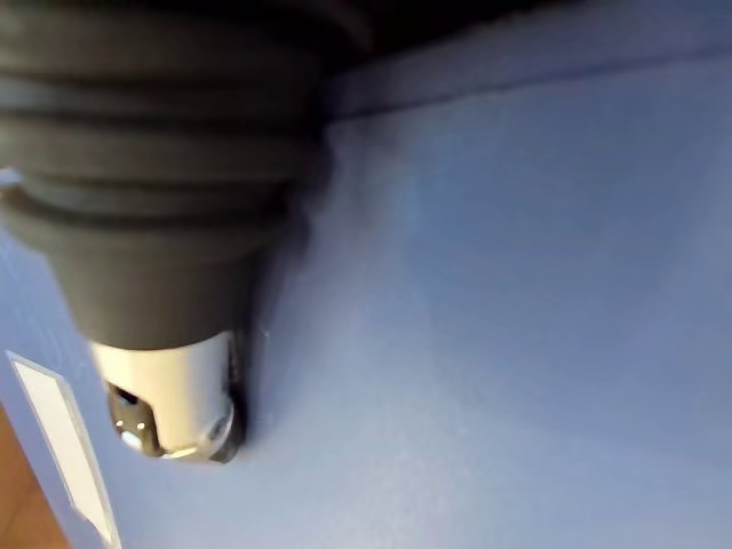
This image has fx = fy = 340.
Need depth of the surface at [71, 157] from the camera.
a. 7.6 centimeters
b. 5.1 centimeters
a. 7.6 centimeters
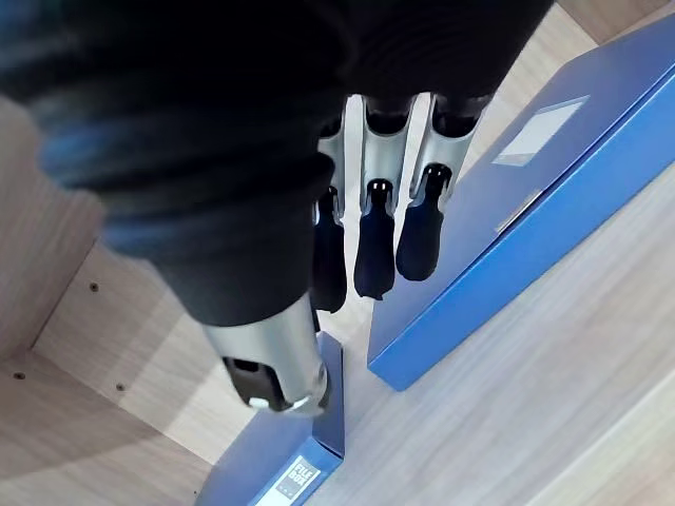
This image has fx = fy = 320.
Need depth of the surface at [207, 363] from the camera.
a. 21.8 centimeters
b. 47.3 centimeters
b. 47.3 centimeters
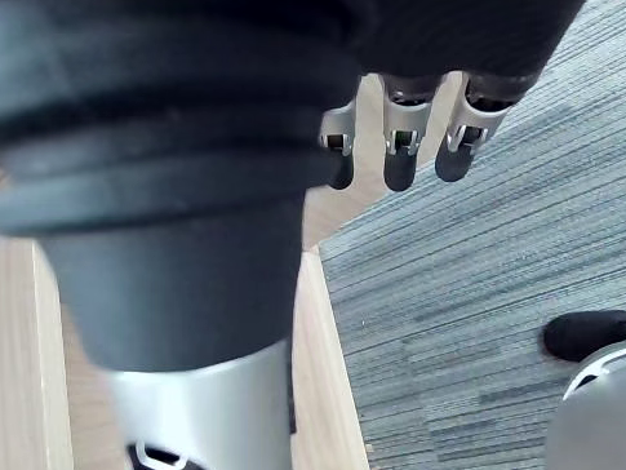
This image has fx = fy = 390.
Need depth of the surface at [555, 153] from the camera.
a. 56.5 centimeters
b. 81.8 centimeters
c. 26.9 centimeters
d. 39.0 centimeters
a. 56.5 centimeters
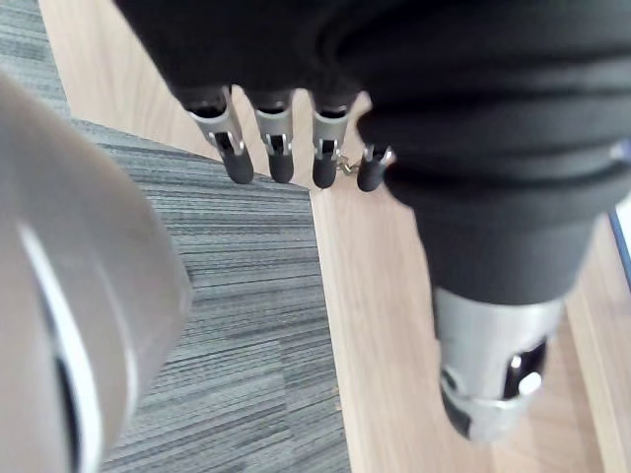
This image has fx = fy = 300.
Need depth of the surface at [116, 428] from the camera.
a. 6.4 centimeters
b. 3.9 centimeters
a. 6.4 centimeters
